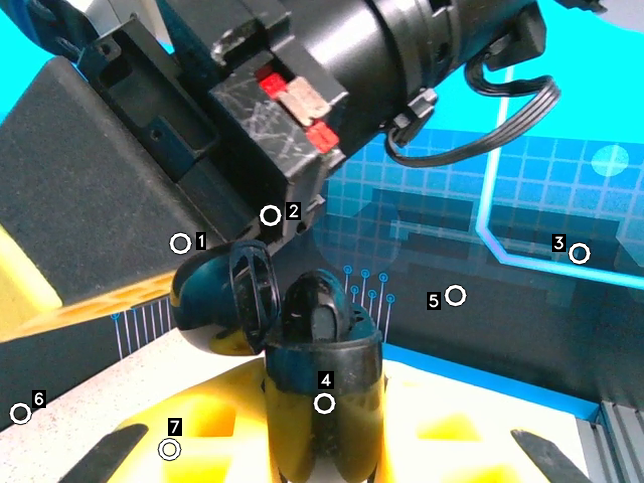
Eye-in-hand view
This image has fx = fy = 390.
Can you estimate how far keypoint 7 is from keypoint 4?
0.028 meters or so.
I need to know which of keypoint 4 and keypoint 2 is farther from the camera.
Keypoint 2 is deeper.
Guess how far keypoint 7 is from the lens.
Roughly 0.067 meters.
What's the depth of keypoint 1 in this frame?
About 0.086 meters.
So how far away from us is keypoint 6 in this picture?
Keypoint 6 sits about 0.530 meters away.
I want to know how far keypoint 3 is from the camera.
Somewhere near 0.591 meters.
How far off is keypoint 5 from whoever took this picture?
About 0.691 meters from the camera.
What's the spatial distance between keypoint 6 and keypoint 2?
About 0.631 meters, straight-line.
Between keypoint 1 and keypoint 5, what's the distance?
I get 0.669 meters.
